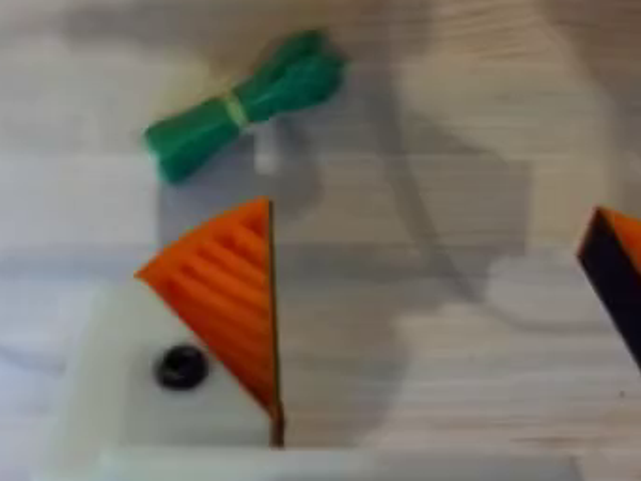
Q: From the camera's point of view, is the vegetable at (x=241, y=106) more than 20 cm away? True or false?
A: true
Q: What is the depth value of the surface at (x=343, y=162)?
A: around 33.8 cm
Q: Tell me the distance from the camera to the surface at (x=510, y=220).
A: around 35.8 cm
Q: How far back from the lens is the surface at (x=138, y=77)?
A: around 31.4 cm
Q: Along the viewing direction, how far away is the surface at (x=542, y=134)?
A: around 35.0 cm
